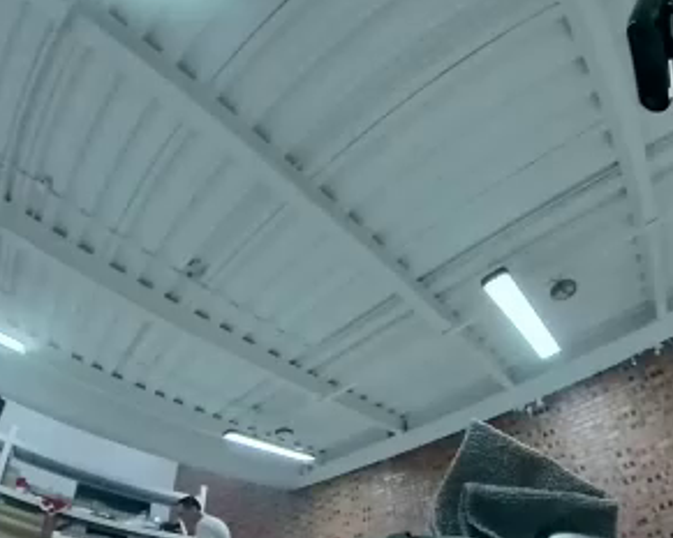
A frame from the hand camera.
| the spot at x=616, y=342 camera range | 2.67 meters. |
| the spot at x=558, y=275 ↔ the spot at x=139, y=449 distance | 4.59 meters. |
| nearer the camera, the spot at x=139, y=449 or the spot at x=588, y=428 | The spot at x=588, y=428. |
